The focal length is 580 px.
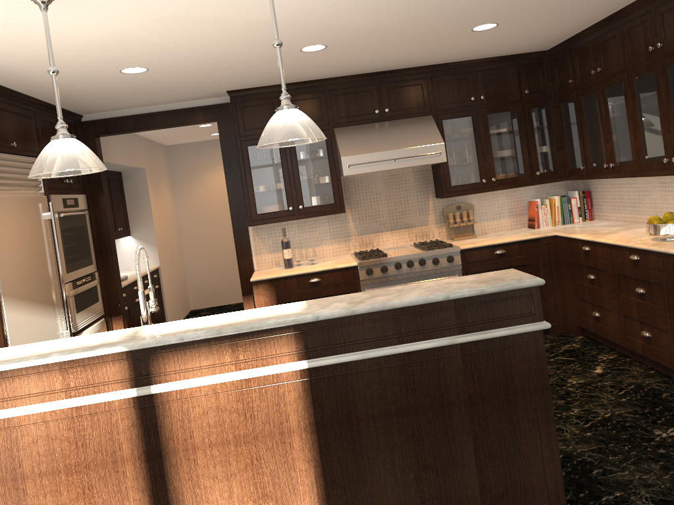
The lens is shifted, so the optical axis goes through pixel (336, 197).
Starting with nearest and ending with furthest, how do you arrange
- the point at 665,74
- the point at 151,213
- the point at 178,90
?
the point at 665,74 < the point at 178,90 < the point at 151,213

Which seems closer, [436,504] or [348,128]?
[436,504]

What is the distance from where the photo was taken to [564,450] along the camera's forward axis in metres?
3.14

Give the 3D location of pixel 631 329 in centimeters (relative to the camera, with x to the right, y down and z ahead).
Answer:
(215, 96, 424)

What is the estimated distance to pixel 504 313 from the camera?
95.4 inches

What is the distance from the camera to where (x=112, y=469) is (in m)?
2.30

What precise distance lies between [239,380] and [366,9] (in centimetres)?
220

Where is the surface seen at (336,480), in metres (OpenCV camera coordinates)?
(0.00, 1.16, 2.37)

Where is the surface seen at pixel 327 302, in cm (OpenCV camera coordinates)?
(-4, 46, 252)

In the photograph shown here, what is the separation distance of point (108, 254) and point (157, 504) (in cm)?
357

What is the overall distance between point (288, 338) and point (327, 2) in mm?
1841

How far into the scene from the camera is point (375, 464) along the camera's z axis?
7.83 feet

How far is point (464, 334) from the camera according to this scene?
240 cm

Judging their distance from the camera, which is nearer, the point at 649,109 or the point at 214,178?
the point at 649,109

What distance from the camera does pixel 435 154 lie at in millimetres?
5140

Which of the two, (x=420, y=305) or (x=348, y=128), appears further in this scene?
(x=348, y=128)

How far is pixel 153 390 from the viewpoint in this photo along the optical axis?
2288 mm

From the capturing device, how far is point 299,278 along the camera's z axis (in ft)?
16.6

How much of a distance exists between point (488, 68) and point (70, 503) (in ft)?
15.5

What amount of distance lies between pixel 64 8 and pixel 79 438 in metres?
1.90

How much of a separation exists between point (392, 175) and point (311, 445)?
363 centimetres

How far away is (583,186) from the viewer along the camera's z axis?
5.84 meters

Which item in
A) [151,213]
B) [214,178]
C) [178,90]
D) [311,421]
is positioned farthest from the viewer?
[214,178]
